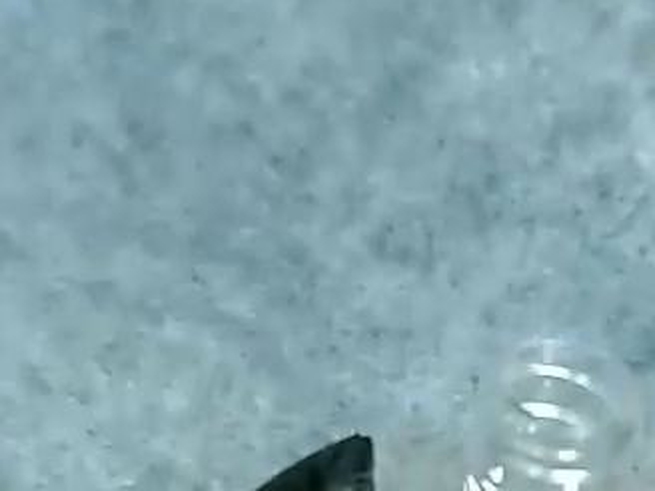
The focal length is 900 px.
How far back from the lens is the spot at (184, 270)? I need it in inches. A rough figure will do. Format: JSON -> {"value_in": 5}
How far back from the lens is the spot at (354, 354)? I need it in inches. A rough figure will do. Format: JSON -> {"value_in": 5}
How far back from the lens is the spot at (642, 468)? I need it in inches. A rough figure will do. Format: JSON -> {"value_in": 5}
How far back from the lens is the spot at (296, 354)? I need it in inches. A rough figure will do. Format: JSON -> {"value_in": 5}
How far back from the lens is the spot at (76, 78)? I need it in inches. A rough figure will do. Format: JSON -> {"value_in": 5}
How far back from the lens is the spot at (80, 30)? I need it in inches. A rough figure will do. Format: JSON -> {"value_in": 4}
